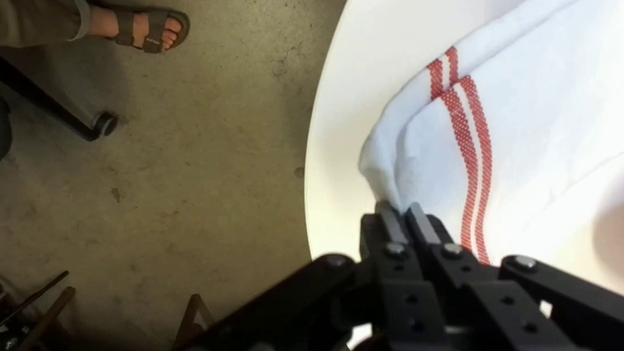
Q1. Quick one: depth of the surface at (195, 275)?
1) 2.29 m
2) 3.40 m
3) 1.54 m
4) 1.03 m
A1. 3

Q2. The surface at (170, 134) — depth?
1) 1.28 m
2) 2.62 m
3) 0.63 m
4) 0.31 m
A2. 1

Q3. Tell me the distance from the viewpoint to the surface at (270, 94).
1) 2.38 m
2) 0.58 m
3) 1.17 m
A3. 3

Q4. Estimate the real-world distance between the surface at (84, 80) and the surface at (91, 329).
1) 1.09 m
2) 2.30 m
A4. 1

